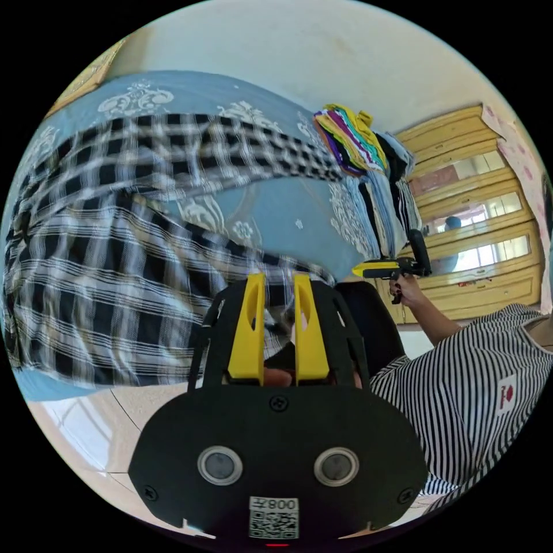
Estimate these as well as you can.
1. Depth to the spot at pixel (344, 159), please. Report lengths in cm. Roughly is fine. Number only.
57
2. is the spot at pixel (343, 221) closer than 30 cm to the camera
No.
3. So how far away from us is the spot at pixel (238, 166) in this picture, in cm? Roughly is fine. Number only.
29
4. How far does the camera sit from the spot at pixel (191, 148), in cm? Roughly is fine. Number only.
23
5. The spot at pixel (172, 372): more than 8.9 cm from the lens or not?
Yes.
